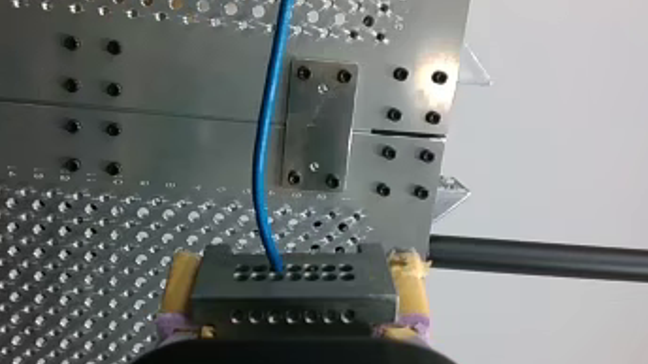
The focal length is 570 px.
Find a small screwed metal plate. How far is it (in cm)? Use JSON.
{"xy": [321, 127], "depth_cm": 42.9}
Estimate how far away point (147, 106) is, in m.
0.421
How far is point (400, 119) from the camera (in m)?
0.435
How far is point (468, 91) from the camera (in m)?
0.451
